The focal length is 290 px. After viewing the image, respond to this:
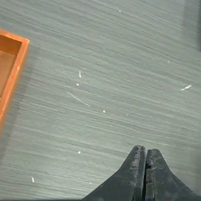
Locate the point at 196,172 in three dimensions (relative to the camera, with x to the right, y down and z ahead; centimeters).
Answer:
(15.6, 11.7, 45.3)

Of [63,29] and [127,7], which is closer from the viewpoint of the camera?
[63,29]

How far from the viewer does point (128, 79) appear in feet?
1.56

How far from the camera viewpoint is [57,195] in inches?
15.40

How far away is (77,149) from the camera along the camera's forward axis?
0.42 metres

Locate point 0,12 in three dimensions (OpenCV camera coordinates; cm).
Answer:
(-14.0, -12.6, 45.7)

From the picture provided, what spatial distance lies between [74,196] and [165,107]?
0.20m

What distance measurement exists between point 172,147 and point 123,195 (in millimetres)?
393

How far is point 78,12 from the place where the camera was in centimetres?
49.2

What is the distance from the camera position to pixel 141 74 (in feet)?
1.59

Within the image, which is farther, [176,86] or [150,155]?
[176,86]

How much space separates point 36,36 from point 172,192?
41.2 centimetres

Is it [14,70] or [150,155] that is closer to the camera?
[150,155]

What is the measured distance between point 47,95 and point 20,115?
4.7 cm

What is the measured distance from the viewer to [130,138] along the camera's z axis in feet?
1.46

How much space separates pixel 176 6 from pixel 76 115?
0.30 m

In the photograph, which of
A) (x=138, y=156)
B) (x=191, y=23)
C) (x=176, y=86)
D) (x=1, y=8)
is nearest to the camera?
(x=138, y=156)

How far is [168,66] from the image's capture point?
506 millimetres

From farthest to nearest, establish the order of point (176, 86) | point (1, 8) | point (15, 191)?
point (176, 86) > point (1, 8) > point (15, 191)

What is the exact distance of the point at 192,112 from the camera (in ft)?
1.60

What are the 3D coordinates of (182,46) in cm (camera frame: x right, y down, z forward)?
(15.1, -10.0, 53.0)

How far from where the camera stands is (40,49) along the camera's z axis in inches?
17.88

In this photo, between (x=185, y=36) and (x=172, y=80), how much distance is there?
10.0 centimetres
